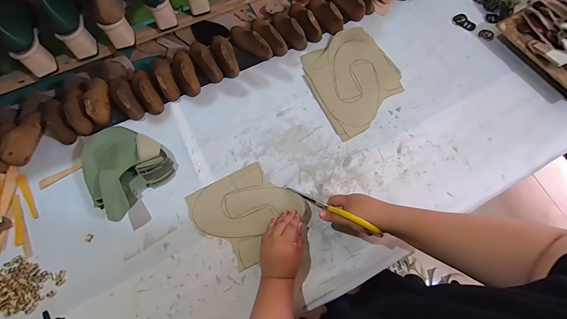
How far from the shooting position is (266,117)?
2.227ft

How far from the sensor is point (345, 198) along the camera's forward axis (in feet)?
1.803

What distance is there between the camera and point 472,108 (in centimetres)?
65.7

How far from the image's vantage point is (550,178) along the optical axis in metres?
1.352

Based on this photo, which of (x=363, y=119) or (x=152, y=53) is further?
(x=152, y=53)

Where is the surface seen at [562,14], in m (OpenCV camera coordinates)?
(0.662, -0.345, 0.657)

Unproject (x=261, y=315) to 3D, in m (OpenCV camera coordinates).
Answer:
(-0.034, 0.247, 0.437)

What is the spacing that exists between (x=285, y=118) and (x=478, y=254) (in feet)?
1.512

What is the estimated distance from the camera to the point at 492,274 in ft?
1.282

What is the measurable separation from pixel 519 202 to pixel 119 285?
5.260 feet

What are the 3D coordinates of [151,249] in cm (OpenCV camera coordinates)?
(-28.1, 19.1, 58.7)

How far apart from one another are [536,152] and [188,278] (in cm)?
81.2

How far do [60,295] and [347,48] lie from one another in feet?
2.822

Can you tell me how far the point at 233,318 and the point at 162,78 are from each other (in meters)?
0.556

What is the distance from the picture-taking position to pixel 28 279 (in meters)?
0.572

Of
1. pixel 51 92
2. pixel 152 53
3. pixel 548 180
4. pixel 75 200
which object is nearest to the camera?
pixel 75 200

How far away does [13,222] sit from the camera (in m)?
0.622

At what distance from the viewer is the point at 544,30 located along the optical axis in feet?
2.177

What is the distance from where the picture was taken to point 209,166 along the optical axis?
64.6 centimetres

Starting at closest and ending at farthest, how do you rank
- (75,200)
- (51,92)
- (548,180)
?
(75,200) → (51,92) → (548,180)

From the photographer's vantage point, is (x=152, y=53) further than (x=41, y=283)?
Yes

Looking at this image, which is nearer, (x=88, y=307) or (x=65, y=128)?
(x=88, y=307)

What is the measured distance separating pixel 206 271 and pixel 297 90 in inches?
18.54
